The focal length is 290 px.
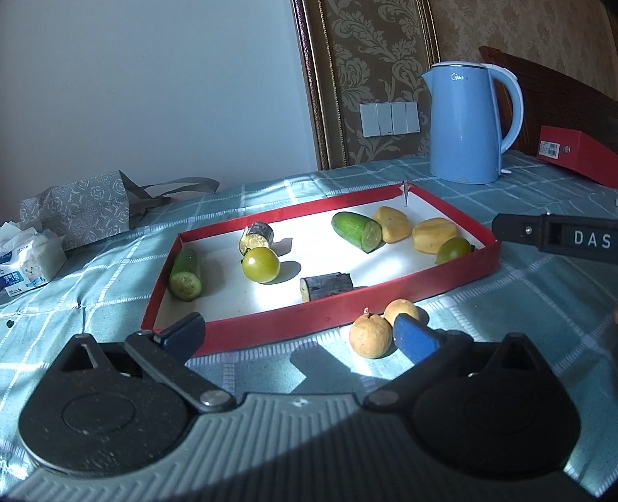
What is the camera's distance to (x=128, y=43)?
542 mm

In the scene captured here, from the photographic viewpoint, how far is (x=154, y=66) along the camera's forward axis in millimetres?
592

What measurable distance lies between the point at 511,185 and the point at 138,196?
74.2cm

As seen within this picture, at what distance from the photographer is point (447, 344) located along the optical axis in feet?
0.279

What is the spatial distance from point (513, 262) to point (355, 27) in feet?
2.204

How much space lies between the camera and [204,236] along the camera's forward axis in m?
0.351

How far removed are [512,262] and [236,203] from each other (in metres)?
0.452

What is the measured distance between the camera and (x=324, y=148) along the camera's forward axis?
692mm

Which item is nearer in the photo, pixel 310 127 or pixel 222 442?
pixel 222 442

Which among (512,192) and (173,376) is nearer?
(173,376)

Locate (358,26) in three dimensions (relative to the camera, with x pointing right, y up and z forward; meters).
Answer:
(0.151, 0.563, 0.575)

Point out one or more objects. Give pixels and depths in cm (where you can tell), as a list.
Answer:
- blue kettle (464,128): 43.1 cm
- red tray (270,328): 19.6 cm
- patterned grey bag (85,209): 44.6 cm
- tissue pack (27,255)
- red box (579,151)

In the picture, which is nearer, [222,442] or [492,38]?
[222,442]

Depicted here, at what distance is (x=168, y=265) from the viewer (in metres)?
0.279

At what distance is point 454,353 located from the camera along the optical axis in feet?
0.255

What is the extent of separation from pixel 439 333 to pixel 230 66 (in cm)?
76.0

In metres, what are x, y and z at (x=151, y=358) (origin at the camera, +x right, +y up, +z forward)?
(-0.045, -0.035, 0.074)

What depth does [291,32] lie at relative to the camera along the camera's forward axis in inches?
23.07
